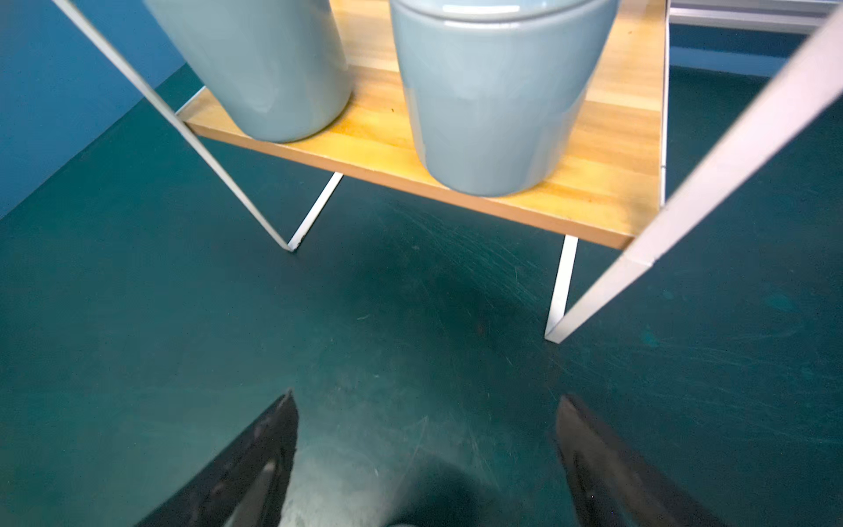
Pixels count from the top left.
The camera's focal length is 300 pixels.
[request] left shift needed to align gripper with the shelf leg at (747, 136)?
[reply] No.
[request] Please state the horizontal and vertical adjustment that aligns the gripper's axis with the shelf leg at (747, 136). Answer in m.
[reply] Right: 0.086 m; up: 0.078 m.
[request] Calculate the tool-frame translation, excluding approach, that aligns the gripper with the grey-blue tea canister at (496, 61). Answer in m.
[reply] Right: 0.022 m; up: 0.096 m.
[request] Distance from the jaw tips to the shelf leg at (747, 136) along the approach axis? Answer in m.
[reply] 0.021 m.
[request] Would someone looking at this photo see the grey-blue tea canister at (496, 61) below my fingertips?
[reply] No.
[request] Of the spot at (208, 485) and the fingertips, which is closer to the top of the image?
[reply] The fingertips.
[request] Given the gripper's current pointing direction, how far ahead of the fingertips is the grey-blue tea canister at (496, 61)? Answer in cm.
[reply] 4.4 cm.
